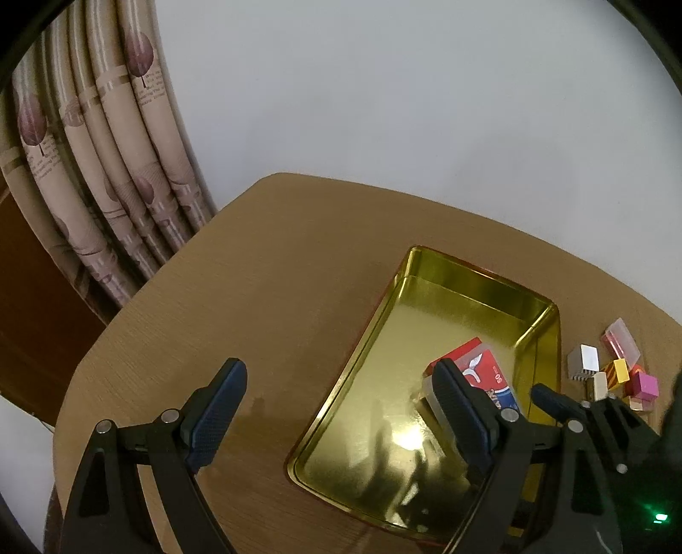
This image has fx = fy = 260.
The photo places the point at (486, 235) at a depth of 333 millimetres.
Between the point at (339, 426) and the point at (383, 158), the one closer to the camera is the point at (339, 426).
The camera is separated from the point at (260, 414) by 201 millimetres.
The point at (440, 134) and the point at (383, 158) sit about 106 millimetres from each other.
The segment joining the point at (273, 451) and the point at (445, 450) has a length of 142 millimetres.
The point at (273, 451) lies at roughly 181 millimetres from the camera.
